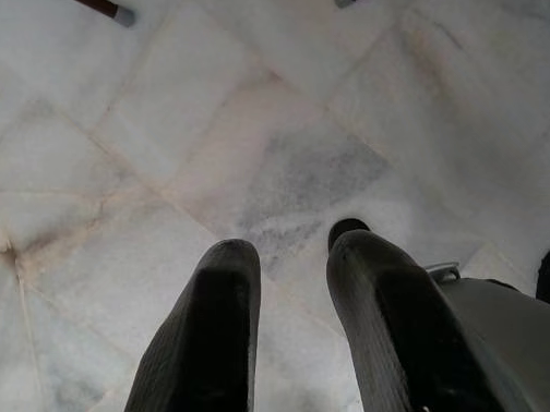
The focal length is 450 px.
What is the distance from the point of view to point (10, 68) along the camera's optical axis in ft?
2.31

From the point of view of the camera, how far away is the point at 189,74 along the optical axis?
2.256 ft

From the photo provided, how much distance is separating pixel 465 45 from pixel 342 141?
0.23 m

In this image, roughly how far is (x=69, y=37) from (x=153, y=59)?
0.14 m

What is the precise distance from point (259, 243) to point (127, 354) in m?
0.27

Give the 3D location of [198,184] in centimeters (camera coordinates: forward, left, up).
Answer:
(68.0, 11.8, 3.2)

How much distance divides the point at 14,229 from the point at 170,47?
380 millimetres

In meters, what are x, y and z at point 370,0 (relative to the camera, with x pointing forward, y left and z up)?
(0.685, -0.144, 0.311)

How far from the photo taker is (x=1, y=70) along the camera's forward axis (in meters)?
0.70

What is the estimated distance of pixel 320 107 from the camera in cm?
67.9

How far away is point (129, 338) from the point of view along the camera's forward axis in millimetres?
677

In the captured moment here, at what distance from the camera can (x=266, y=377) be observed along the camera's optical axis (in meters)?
0.67

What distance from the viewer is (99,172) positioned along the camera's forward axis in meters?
0.69

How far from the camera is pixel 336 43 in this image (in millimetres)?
683

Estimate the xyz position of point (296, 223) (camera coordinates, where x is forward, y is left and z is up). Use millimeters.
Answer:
(673, -32, -28)

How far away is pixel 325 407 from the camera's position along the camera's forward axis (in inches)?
26.15

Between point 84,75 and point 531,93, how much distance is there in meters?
0.68

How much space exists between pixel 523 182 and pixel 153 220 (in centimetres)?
56.0
